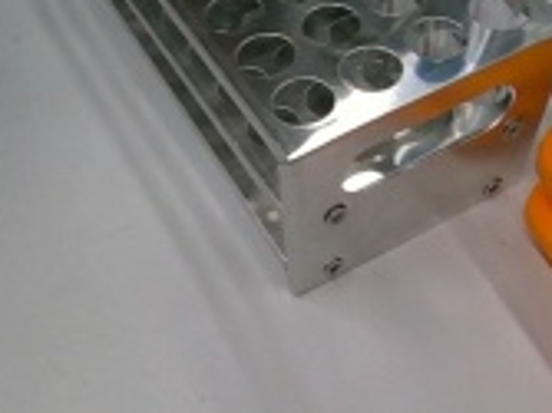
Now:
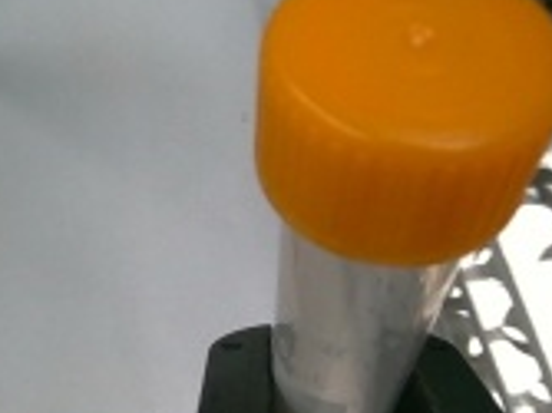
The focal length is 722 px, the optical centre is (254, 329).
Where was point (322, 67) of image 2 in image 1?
out of view
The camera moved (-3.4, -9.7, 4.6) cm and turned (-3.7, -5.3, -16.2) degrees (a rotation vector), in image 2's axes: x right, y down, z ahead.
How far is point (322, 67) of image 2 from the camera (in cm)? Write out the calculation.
Same point in image 1: out of view, so can't triangulate
Depth ~ 3.9 cm
